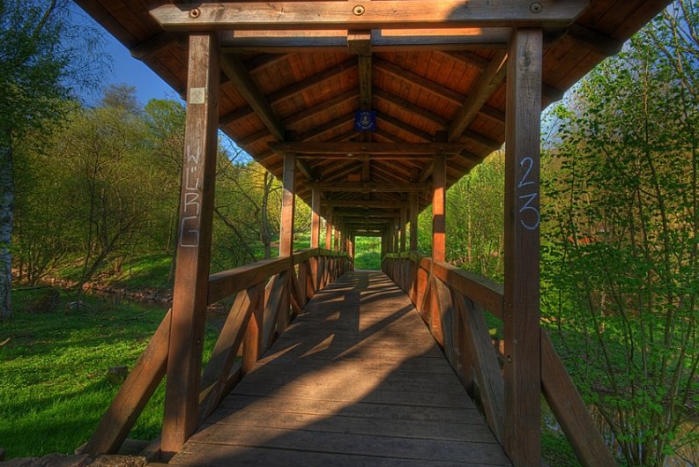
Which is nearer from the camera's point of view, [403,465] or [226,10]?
[403,465]

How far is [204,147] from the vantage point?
207cm

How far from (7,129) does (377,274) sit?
501 inches

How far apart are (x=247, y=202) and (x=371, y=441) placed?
15.5 m

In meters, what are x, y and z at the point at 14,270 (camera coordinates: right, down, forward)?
(-13.21, 1.45, 13.07)

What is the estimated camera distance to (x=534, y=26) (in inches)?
75.6

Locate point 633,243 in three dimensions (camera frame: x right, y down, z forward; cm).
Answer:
(294, 11, 340)

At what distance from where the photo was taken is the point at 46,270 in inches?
425

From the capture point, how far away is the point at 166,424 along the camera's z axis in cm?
185

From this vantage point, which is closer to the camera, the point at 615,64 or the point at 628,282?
the point at 628,282

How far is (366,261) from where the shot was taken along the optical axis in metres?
37.3

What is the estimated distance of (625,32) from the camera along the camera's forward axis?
81.5 inches

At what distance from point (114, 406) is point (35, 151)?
911cm

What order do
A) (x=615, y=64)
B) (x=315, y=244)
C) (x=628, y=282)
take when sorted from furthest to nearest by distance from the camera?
(x=315, y=244) → (x=615, y=64) → (x=628, y=282)

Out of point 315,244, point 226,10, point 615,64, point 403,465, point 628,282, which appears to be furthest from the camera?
point 315,244

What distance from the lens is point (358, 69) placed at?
12.0 feet

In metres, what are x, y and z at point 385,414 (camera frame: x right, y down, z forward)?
(0.24, 1.21, 2.20)

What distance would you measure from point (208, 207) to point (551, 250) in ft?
11.8

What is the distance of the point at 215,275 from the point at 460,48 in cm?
228

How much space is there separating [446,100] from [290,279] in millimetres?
2819

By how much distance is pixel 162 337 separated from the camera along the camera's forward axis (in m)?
1.92

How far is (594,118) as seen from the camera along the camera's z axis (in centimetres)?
378

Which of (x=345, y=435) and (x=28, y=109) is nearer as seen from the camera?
(x=345, y=435)
